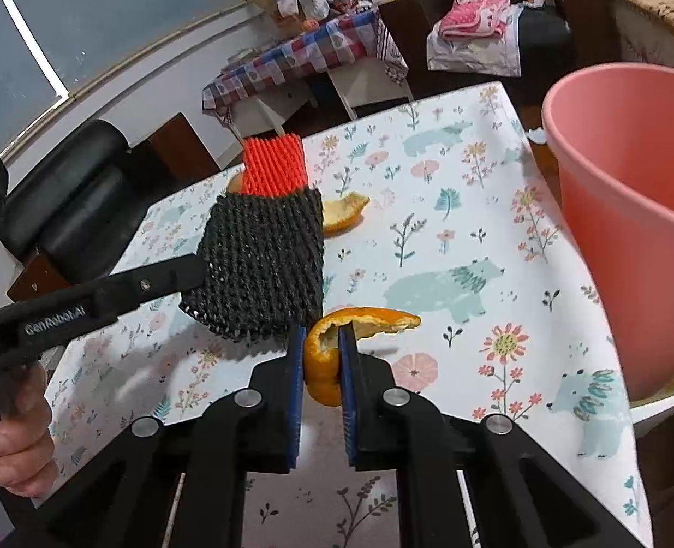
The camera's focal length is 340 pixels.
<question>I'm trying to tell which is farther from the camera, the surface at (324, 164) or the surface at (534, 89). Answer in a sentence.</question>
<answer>The surface at (534, 89) is further away.</answer>
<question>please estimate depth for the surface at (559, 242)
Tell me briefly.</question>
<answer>About 147 mm from the camera.</answer>
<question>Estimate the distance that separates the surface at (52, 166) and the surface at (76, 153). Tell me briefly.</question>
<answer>Approximately 140 mm.</answer>
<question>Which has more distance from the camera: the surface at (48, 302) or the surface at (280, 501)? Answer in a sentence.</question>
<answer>That's the surface at (280, 501).</answer>
